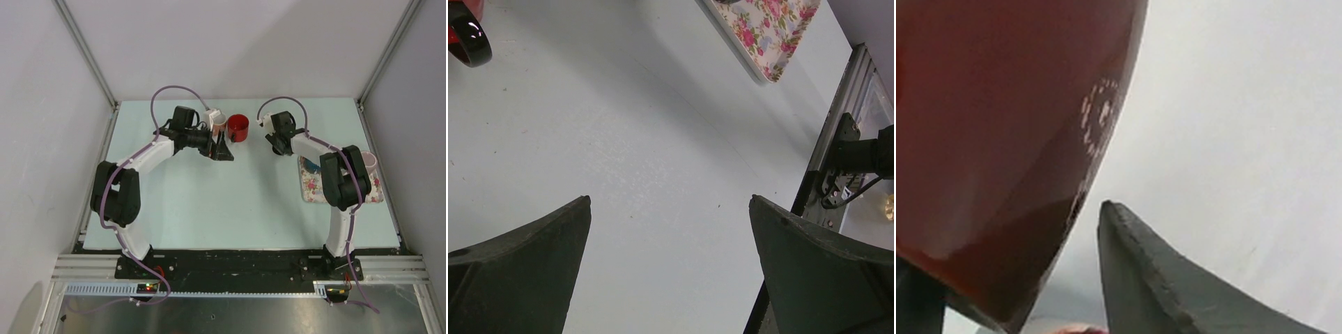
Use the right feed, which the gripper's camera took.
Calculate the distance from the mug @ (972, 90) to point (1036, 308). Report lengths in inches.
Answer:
4.8 inches.
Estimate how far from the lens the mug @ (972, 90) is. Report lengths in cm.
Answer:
11.1 centimeters.
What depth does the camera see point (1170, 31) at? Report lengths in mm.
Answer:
209 millimeters.
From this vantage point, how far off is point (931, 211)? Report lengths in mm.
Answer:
104 millimeters.
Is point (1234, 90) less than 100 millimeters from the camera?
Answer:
Nope.
